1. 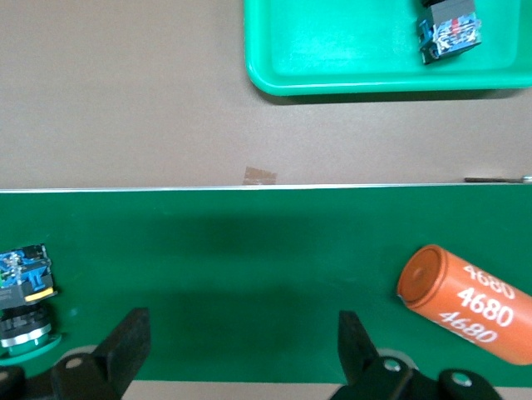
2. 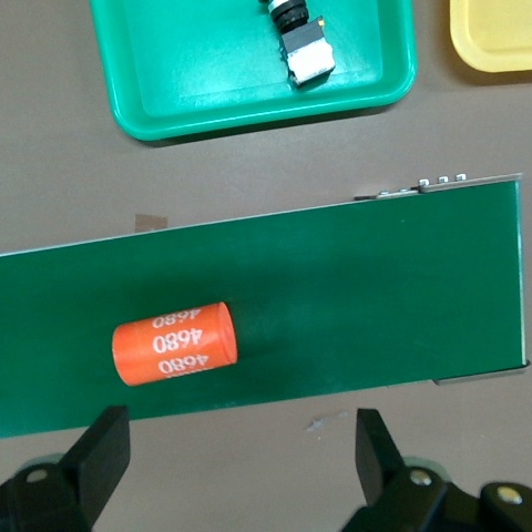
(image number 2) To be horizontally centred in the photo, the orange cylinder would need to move right.
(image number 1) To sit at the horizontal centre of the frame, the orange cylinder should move left.
